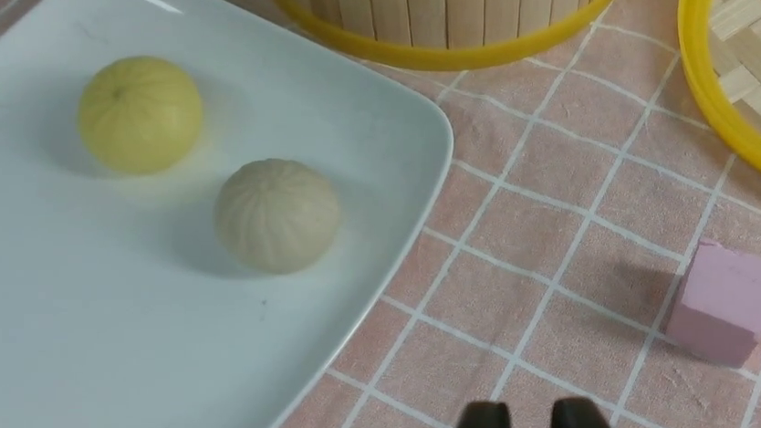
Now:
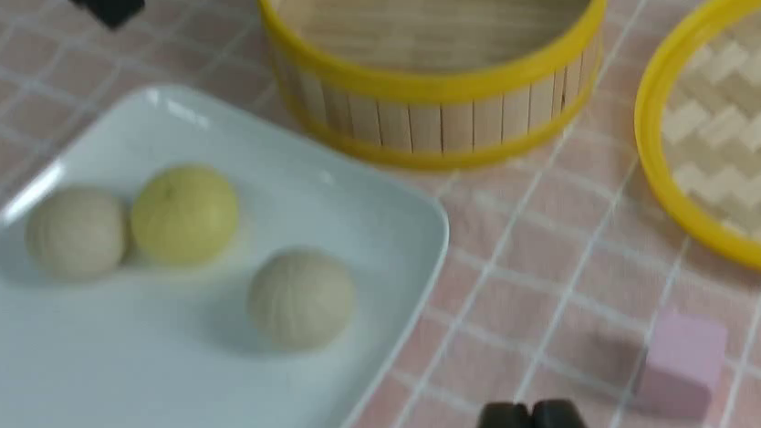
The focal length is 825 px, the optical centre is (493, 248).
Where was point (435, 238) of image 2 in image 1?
[437, 147]
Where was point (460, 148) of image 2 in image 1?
[468, 42]
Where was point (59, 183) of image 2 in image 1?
out of view
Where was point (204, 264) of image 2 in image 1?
[167, 171]
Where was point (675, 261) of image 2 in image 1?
[718, 180]
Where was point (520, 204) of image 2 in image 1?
[536, 110]
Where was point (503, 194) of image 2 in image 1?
[516, 97]
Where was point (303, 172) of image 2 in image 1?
[283, 65]
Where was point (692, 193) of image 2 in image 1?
[741, 105]
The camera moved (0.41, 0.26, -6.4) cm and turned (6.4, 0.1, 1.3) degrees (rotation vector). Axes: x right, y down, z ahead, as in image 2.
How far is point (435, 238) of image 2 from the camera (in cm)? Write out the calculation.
Match in image 1: (437, 147)
Lens distortion: small
With the camera's turn undone = (437, 147) rotated by (-6.4, -0.1, -1.3) degrees = (435, 241)
Parallax in y = 241 - 238 = 3 px, too small to triangulate
Depth ~ 45.1 cm
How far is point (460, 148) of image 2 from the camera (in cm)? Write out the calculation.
Match in image 1: (468, 42)
Lens distortion: small
With the camera's turn undone = (468, 42) rotated by (-6.4, -0.1, -1.3) degrees = (464, 138)
Parallax in y = 138 - 148 = -10 px
Pixels from centre = 138 - 248 = -110 px
Depth = (focal length * move down - pixels from centre * move ahead) / parallax = (825 * 0.26 - (-110) * (-6.4)) / (-10) = (214.5 - 704) / (-10) = -489.5 / (-10) = 49.0 cm
